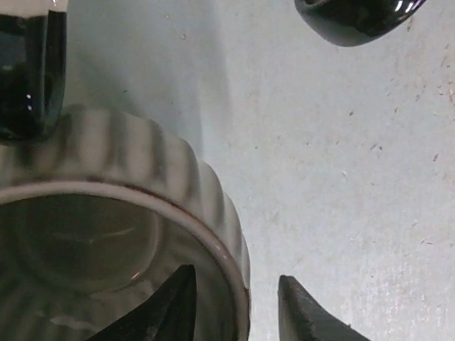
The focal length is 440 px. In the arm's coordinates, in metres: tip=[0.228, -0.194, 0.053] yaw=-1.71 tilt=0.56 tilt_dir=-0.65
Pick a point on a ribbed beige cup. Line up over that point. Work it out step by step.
Ribbed beige cup: at (62, 182)
Going straight down, the gripper lands at: (206, 235)
Gap right in the picture ≈ -0.046 m
Gap up in the picture ≈ 0.049 m
Picture right, in the arm's axes = (cos(yaw), sin(yaw)) = (cos(-1.71), sin(-1.71)) = (-0.139, -0.990)
Picture up, in the arm's axes = (-sin(yaw), cos(yaw)) = (0.990, -0.139)
Move = gap right × picture right + gap up × picture up = -0.046 × (-0.139, -0.990) + 0.049 × (0.990, -0.139) = (0.055, 0.039) m
Target = tip + move = (0.228, -0.194) + (0.055, 0.039) = (0.283, -0.155) m
Length of the move = √(0.055² + 0.039²) = 0.067 m
Lined up before moving (within 0.02 m)? 0.067 ≥ 0.02, so no
